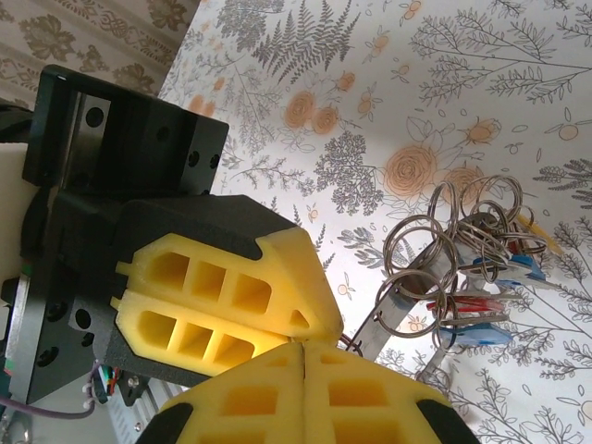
Input: Which object has the greater depth, the spot at x=539, y=213 or the spot at x=462, y=156?
Output: spot at x=462, y=156
Input: I'm trying to figure out how much farther back the spot at x=208, y=75 is than the spot at x=536, y=398. Any idea, in inches? Roughly is fine.
Output: 13
Input: Which object lies further away from the lens, the spot at x=28, y=400 or the spot at x=189, y=415?
Output: spot at x=28, y=400
Input: Give me the range from the camera to the spot at x=52, y=165. I need it in inches. Roughly is fine.
Output: 4
Input: I'm wondering how far the spot at x=28, y=400 is from the spot at x=539, y=213. I need it in inches. Roughly is fine.
Output: 10
Input: I need the actual distance from the spot at x=208, y=75 to the spot at x=52, y=165, not the on-screen one. I need it in inches. Roughly is fine.
Output: 18
